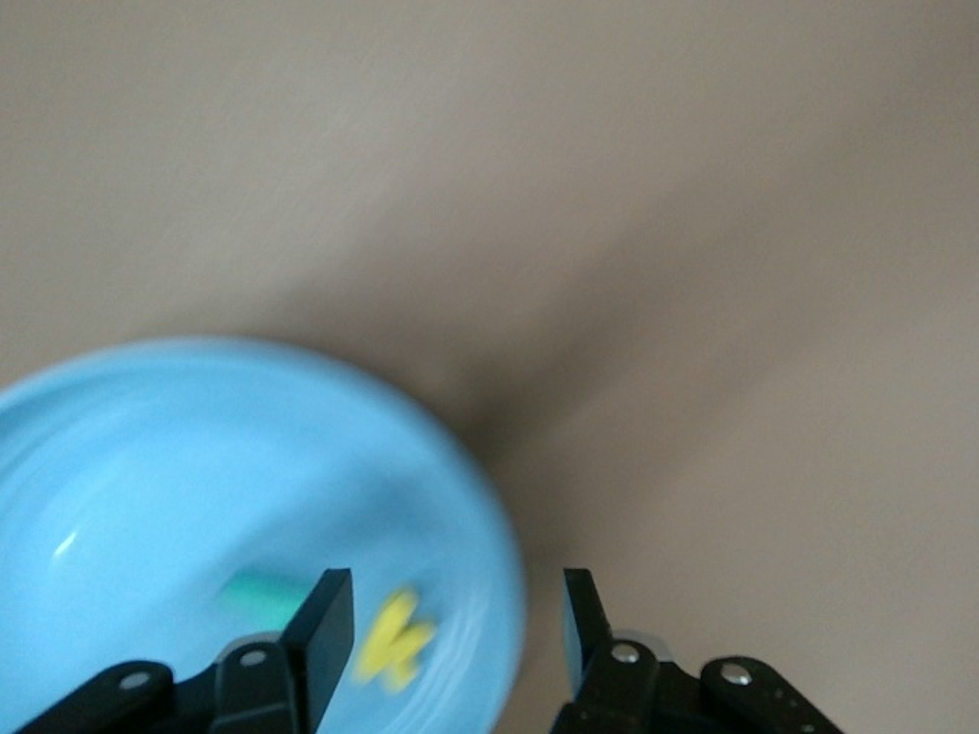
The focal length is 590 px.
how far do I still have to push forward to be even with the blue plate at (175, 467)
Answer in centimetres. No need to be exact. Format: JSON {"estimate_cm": 3}
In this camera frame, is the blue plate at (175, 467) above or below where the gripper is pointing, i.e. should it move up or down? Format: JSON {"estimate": "up"}
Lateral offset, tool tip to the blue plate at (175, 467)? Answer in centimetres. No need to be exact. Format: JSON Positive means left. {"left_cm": 9}
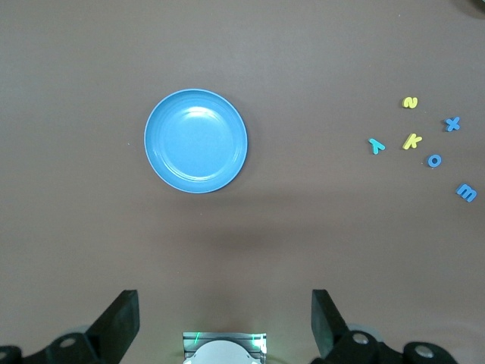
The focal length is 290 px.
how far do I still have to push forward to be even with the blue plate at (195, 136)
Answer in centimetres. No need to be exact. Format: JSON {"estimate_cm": 42}
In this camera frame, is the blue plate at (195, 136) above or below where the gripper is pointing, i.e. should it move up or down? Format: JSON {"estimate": "up"}
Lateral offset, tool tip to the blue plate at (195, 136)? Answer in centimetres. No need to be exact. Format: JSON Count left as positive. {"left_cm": 9}
